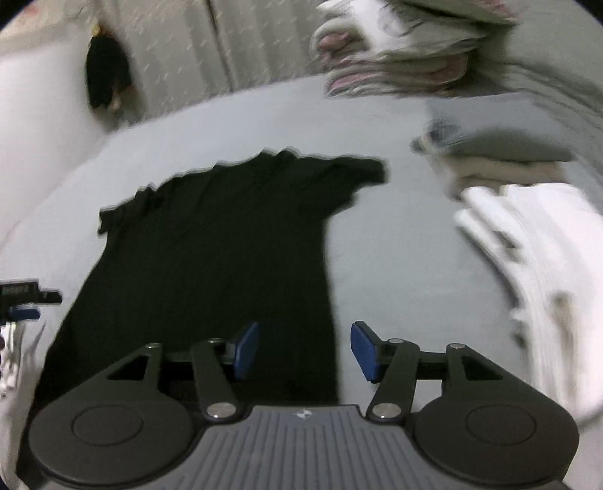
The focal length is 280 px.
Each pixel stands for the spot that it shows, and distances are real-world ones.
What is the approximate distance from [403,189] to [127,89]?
9.047 feet

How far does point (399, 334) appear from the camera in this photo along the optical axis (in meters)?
0.200

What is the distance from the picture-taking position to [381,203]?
31.9 centimetres

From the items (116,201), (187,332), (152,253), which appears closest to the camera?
(187,332)

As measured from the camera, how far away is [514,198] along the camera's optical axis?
203 mm

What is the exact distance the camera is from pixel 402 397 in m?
0.060

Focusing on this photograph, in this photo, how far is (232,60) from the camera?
1.866m

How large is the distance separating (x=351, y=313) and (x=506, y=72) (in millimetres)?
780

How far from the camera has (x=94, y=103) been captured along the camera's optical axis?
67.35 inches

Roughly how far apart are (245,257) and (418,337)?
0.190 m

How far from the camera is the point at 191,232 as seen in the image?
1.142 ft

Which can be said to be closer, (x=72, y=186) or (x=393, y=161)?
(x=393, y=161)

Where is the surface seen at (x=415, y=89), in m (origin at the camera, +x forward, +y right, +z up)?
(0.686, 0.340, 0.520)

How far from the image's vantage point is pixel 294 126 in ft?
1.935

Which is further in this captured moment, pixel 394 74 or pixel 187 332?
pixel 394 74

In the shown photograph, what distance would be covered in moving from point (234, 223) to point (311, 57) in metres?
2.244

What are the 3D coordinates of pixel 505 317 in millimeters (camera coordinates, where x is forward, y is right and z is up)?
(183, 165, -45)

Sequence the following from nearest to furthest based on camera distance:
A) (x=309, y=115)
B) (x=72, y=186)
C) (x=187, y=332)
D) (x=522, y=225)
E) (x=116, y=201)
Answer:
(x=522, y=225), (x=187, y=332), (x=116, y=201), (x=309, y=115), (x=72, y=186)

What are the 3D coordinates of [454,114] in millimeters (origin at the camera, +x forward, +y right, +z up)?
(274, 185, 180)

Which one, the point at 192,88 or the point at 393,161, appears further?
the point at 192,88

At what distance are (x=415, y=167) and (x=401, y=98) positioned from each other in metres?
0.439

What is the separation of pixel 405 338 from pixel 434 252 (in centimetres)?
9.9

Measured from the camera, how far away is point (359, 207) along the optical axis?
32.0 cm
